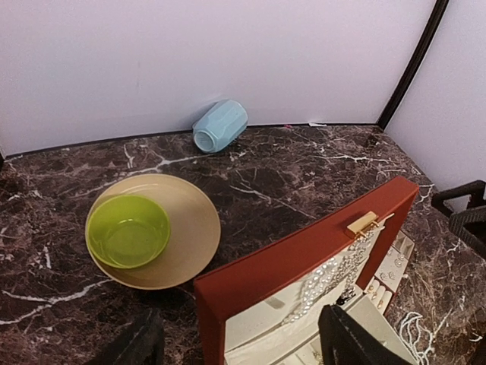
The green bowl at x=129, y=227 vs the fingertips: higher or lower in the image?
In the image, the green bowl at x=129, y=227 appears higher than the fingertips.

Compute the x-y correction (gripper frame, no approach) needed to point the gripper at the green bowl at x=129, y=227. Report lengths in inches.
To center the green bowl at x=129, y=227 on the tool axis, the gripper moves 6 in left and 4 in down.

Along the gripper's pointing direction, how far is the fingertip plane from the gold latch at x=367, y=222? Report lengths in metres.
0.08 m forward.

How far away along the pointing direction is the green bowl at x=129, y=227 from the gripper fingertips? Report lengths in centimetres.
23 cm more.

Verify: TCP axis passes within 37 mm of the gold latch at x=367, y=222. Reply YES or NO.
NO

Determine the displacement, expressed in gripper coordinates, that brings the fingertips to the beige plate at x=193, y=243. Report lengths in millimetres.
It's 67 mm left, 143 mm down and 240 mm forward in the gripper's frame.

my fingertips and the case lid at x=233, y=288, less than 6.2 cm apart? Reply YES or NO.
YES

